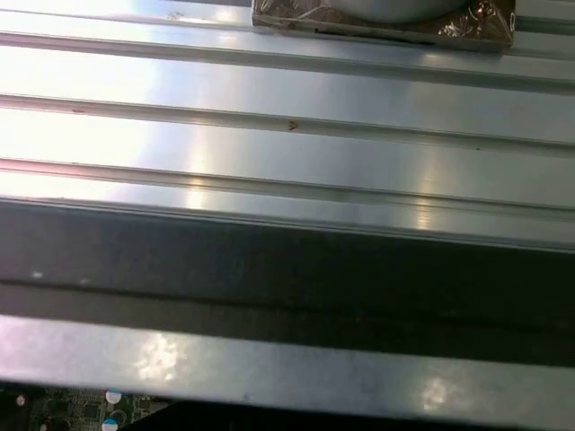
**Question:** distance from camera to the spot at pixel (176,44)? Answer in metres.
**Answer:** 0.222 metres.

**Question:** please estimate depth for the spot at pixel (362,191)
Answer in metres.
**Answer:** Approximately 0.217 metres.

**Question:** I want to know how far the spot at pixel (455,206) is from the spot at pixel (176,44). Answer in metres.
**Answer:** My estimate is 0.199 metres.

